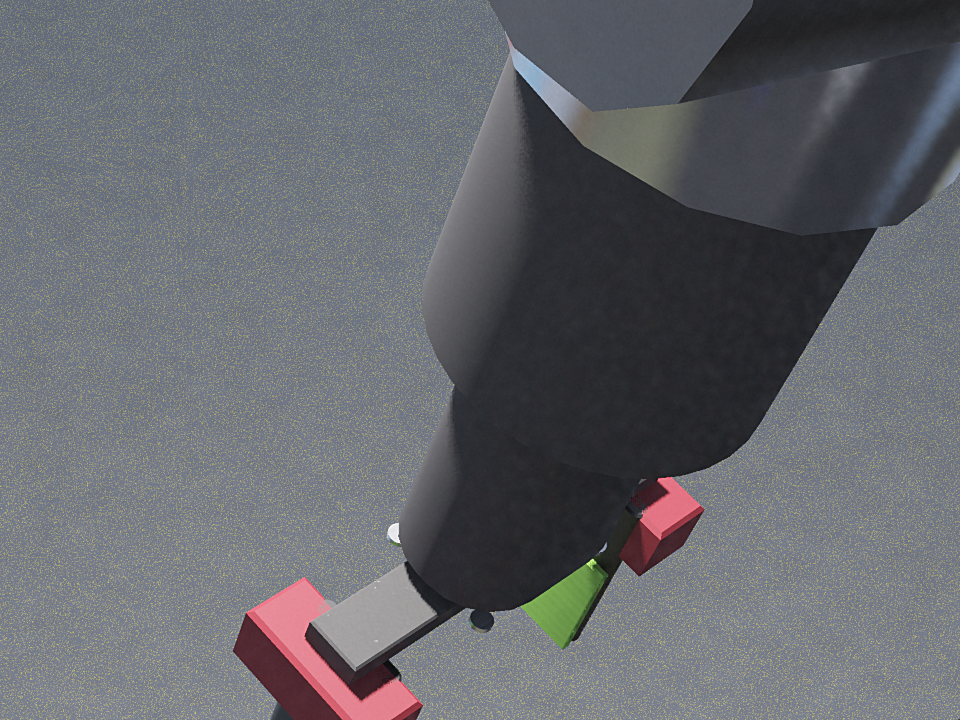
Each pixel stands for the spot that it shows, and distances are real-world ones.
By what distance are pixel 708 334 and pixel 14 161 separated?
3.03 metres

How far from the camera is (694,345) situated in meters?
0.32

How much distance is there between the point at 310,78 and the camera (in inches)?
137.46

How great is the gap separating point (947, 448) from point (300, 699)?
2234 millimetres

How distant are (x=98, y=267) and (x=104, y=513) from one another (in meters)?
0.61

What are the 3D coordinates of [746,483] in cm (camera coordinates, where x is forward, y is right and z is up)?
(247.1, 32.6, -15.1)

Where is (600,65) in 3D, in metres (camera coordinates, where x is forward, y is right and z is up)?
(0.260, 0.016, 0.038)

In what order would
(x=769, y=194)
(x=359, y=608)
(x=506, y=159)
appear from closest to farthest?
(x=769, y=194)
(x=506, y=159)
(x=359, y=608)

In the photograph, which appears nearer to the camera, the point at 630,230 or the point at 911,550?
the point at 630,230

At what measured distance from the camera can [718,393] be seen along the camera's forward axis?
1.083 ft

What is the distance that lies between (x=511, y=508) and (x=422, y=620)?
0.122 feet

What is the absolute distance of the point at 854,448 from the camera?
253.3 centimetres

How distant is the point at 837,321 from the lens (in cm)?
279.5

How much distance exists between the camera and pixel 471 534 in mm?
376

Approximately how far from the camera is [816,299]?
322 millimetres

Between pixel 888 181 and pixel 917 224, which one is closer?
pixel 888 181

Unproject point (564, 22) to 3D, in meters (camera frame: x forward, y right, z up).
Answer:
(0.267, 0.011, 0.045)

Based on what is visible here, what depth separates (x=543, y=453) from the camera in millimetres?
341

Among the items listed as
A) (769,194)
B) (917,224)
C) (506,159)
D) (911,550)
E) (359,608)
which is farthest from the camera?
(917,224)

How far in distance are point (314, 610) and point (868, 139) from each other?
0.16 metres

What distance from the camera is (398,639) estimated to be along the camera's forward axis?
38.6 centimetres

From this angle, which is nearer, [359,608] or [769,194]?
[769,194]

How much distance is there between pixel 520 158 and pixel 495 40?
132.22 inches
